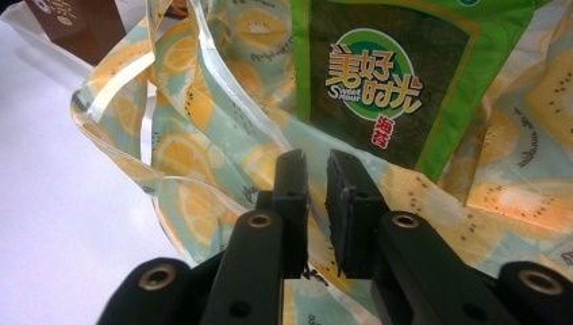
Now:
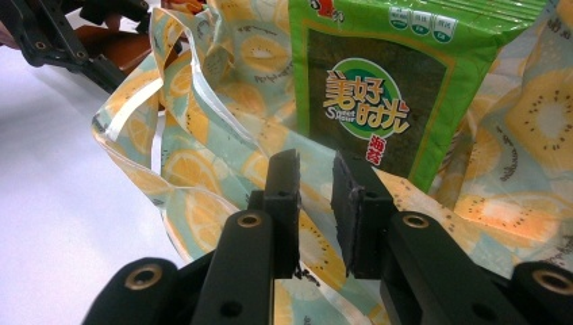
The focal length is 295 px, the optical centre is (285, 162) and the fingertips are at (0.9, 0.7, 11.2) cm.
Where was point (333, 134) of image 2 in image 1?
[335, 116]
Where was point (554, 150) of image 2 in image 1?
out of view
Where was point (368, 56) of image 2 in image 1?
[377, 25]
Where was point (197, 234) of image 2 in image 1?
[192, 226]
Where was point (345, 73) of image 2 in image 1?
[350, 47]
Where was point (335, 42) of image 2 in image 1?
[340, 11]
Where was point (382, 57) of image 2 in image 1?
[393, 26]
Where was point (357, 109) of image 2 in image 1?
[363, 86]
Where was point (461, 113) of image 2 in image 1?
[484, 88]
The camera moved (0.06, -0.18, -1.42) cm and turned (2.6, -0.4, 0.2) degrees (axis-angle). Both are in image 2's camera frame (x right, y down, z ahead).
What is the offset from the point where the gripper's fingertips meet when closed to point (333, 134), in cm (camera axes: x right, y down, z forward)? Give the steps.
Match in image 1: (335, 116)
Lens distortion: small
Without the rotation = (335, 116) rotated by (-2.6, 0.4, -0.2) degrees = (337, 129)
Disparity in y = 129 − 134 = -5 px, too small to triangulate
Depth ≈ 19.7 cm
Right of the camera = (x − centre x) × depth / focal length = (333 − 285) × 19.7 / 295 = 3.2 cm
Down from the camera = (y − centre y) × depth / focal length = (134 − 162) × 19.7 / 295 = -1.9 cm
Offset = (right, down, depth) − fingertips = (3.2, -1.9, 19.7) − (0.9, 0.7, 11.2) = (2.3, -2.6, 8.5) cm
Between the fingers? no
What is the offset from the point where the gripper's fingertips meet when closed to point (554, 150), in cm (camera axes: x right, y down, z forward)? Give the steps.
Match in image 1: out of view, so can't triangulate
Depth ≈ 14.3 cm
Right of the camera ≈ 13.2 cm
Down from the camera ≈ -0.5 cm
Offset = (right, down, depth) − fingertips = (13.2, -0.5, 14.3) − (0.9, 0.7, 11.2) = (12.3, -1.2, 3.1) cm
Between the fingers? no
